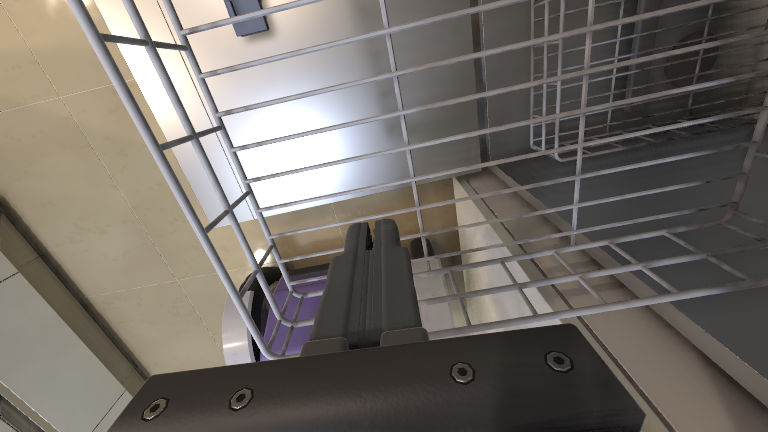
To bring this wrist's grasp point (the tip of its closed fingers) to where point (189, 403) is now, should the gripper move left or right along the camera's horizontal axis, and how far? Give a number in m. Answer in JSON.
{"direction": "left", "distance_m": 0.035}

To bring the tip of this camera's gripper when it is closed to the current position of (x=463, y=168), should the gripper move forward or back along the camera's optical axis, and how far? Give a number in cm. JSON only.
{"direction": "forward", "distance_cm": 11.7}

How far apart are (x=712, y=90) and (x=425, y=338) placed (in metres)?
0.921

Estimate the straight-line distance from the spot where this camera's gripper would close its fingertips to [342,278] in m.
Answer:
0.049

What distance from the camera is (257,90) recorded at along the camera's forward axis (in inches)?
23.29

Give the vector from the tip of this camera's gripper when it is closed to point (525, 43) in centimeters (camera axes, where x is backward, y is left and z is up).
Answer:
(-7.5, -11.3, 14.7)

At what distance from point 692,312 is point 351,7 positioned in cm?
63.2

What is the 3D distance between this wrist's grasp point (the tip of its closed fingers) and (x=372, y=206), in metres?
0.745

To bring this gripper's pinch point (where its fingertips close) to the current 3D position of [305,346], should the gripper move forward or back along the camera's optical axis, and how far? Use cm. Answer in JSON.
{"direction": "back", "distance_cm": 7.5}

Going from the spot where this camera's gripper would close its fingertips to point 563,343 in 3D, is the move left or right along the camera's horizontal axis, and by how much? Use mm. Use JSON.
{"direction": "right", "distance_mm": 39}

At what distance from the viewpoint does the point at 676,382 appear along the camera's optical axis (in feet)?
0.747

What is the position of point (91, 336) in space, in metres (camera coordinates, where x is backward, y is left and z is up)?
(-1.044, 1.030, -0.424)

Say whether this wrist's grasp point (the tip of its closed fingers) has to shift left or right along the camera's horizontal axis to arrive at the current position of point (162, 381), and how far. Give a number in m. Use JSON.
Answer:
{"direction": "left", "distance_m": 0.044}

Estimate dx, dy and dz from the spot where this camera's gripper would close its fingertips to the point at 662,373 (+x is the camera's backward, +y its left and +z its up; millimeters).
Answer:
(-83, -225, -110)

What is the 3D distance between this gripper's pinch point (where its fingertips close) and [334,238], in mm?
806

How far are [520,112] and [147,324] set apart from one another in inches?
54.73

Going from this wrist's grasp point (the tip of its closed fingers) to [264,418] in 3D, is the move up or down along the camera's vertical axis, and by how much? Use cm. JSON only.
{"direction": "down", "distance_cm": 2.2}

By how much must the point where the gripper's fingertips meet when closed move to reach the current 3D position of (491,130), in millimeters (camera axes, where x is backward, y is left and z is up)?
(-103, -97, 88)

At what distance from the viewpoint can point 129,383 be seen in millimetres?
1141

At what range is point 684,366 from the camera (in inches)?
9.32
